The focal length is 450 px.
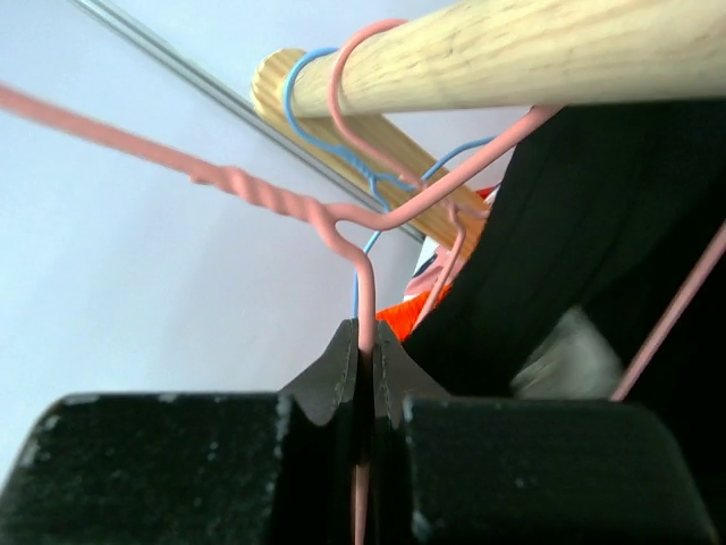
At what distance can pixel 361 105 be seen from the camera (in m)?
0.171

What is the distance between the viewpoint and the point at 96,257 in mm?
741

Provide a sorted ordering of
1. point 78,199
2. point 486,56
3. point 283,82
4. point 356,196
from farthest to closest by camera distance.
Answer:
1. point 356,196
2. point 78,199
3. point 283,82
4. point 486,56

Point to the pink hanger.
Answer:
(263,190)

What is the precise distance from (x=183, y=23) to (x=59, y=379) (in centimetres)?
61.9

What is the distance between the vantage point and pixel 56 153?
71.3 centimetres

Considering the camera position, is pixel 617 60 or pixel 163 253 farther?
pixel 163 253

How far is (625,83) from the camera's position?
7.9 cm

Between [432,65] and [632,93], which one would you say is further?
[432,65]

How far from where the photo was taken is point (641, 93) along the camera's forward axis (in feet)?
0.261

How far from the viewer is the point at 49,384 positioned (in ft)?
2.302

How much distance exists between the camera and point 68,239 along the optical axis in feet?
2.364

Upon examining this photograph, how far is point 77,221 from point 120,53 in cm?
30.8

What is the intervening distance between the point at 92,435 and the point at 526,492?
0.100ft

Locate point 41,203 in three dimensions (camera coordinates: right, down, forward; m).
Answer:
(-0.517, -0.133, 0.702)

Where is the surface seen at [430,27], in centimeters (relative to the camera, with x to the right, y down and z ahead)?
(1.9, -7.2, 12.0)

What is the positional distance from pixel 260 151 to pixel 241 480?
94.6 cm

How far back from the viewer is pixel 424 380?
9.2 cm
